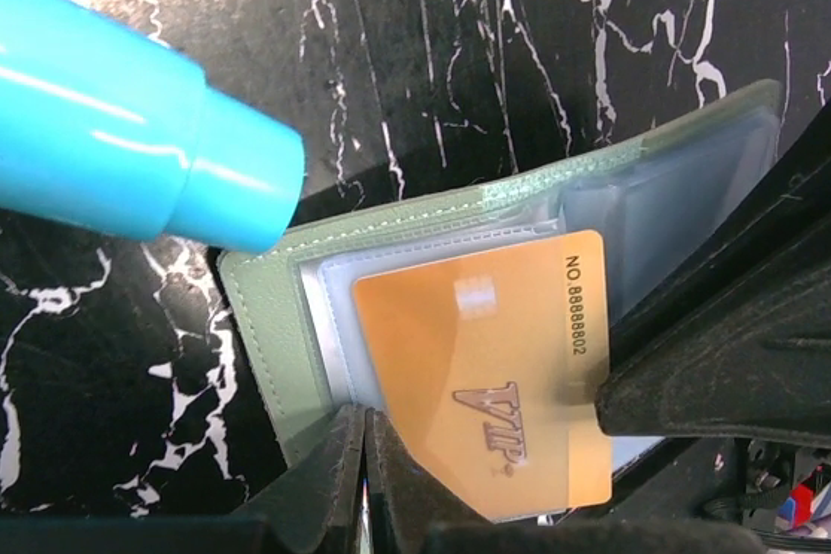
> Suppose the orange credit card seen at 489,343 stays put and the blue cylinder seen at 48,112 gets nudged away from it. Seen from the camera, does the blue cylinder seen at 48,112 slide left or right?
left
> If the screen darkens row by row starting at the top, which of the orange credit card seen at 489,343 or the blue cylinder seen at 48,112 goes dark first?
the blue cylinder
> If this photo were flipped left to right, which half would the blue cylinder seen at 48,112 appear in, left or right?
right
